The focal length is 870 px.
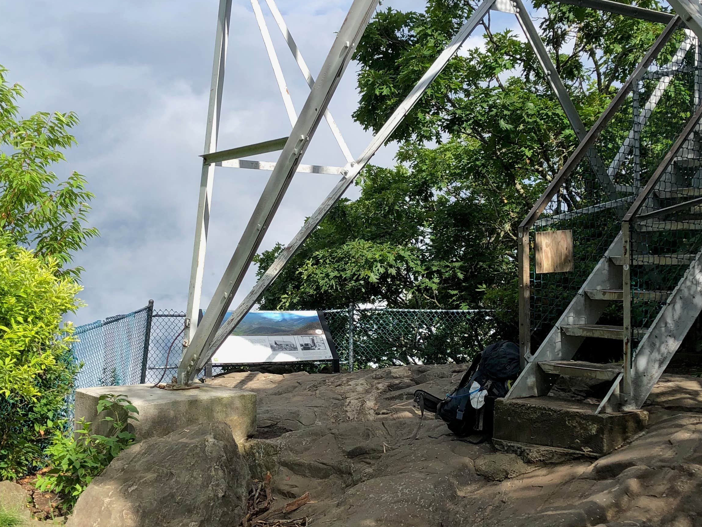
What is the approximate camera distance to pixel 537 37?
9304 mm

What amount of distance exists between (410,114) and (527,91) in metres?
2.74

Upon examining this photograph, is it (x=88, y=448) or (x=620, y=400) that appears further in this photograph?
(x=88, y=448)

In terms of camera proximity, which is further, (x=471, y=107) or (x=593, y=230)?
(x=471, y=107)

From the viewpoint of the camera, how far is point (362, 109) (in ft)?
64.8

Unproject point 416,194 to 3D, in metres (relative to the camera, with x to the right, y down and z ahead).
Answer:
(1.47, -1.55, 19.84)

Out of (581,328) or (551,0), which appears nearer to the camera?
(581,328)

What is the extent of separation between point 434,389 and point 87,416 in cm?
398

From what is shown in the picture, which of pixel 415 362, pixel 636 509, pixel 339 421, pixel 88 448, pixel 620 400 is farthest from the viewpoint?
pixel 415 362

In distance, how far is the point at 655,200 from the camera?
762cm

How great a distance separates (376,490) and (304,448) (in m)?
1.64

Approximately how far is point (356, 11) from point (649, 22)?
1246cm

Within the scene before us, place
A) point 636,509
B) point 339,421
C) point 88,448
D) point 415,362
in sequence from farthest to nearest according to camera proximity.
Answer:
point 415,362 → point 339,421 → point 88,448 → point 636,509

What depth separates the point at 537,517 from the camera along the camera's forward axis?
5222mm

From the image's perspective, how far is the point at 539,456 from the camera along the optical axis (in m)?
6.45

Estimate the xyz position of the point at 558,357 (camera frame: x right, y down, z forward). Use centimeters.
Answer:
(169, 77, 711)

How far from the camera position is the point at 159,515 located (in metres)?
6.39

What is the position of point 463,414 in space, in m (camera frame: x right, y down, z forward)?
(0.97, 1.30, 7.48)

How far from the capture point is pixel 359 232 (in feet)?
66.8

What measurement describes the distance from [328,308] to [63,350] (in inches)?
431

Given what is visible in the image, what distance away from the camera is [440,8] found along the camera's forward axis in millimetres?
19166

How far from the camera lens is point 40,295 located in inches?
293

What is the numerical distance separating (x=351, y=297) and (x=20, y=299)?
37.2 ft
